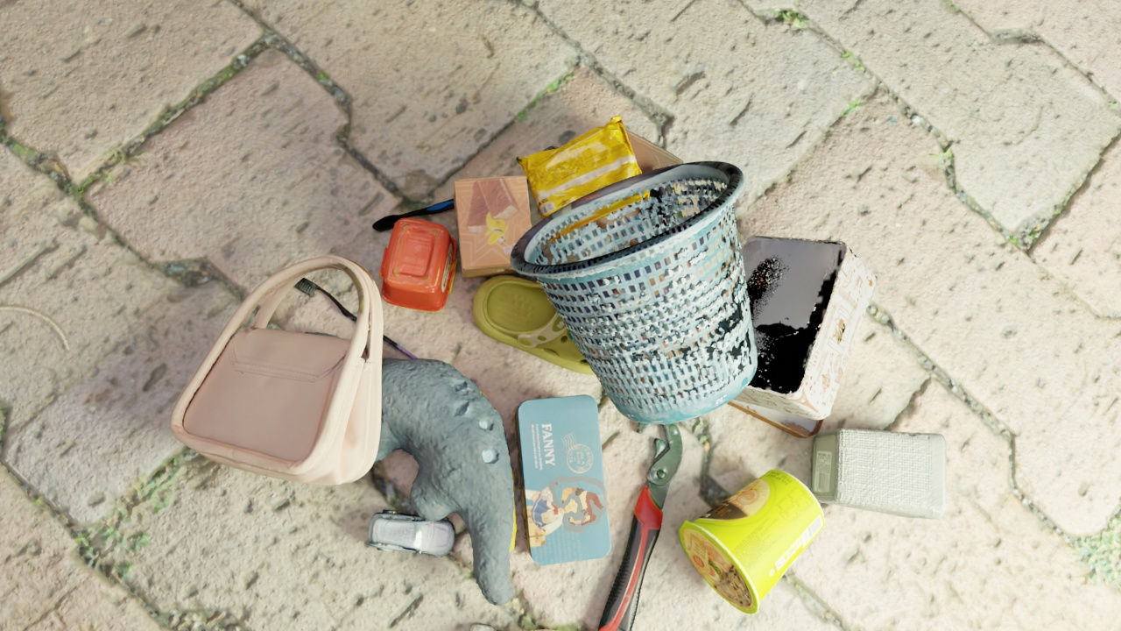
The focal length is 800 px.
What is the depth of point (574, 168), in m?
0.855
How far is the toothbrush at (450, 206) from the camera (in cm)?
93.0
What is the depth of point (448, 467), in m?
0.788
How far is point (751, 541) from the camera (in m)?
0.788
